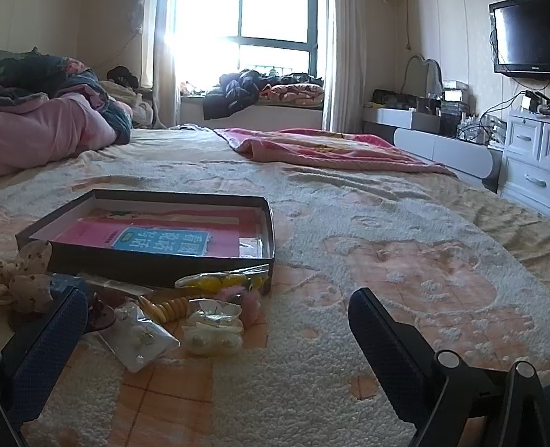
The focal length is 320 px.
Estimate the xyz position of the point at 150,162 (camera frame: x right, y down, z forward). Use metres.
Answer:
(-0.365, -0.179, 0.887)

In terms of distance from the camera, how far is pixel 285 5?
10.200 ft

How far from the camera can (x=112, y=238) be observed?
395 mm

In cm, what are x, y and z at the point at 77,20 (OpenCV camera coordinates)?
(-186.5, -200.8, 222.9)

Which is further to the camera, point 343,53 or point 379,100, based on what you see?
point 379,100

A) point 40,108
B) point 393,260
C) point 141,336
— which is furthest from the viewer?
point 40,108

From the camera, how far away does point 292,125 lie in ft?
9.799

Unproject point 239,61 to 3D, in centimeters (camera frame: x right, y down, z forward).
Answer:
(-34.1, -177.5, 319.8)

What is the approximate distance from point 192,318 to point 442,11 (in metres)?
3.047

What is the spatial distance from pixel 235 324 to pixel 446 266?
31.9 cm

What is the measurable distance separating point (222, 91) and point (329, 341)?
297.8 centimetres

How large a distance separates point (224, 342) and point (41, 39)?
110.63 inches

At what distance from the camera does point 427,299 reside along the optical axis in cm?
32.7

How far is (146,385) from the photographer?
7.34 inches

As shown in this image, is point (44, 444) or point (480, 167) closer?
point (44, 444)

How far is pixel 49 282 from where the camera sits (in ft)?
0.745

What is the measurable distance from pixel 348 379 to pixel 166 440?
0.133m

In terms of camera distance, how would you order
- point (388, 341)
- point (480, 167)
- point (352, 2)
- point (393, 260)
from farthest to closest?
1. point (352, 2)
2. point (480, 167)
3. point (393, 260)
4. point (388, 341)

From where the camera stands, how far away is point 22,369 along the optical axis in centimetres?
5.4

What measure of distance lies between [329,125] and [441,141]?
1223 millimetres

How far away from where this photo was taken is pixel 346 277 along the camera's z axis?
1.191 feet

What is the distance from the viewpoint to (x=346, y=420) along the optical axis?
0.181m

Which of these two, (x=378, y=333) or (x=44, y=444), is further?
(x=44, y=444)
